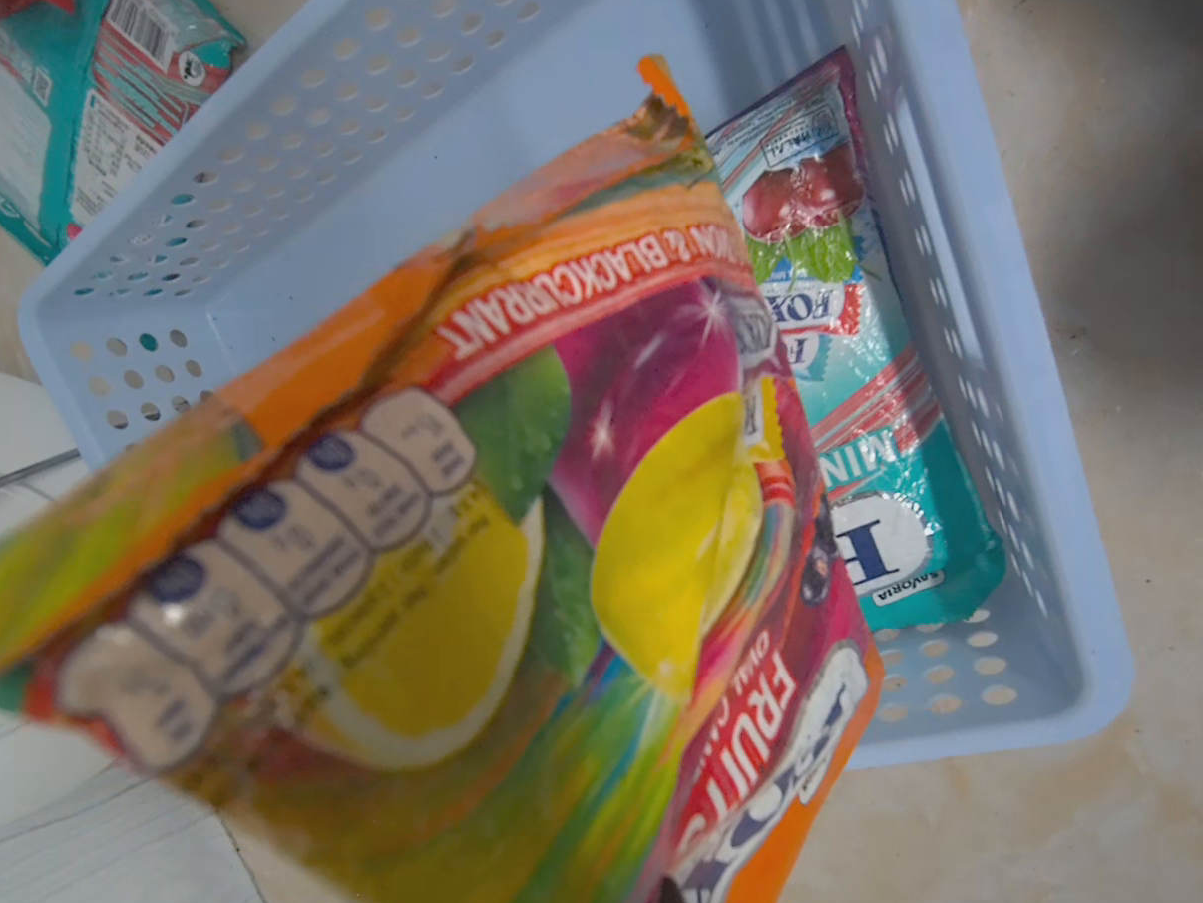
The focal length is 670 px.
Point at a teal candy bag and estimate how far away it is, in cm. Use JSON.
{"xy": [919, 545], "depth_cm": 20.7}
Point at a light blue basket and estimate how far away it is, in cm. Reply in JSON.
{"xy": [467, 46], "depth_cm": 22.6}
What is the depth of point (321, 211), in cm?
29.2
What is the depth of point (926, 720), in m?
0.195
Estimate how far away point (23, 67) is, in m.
0.308
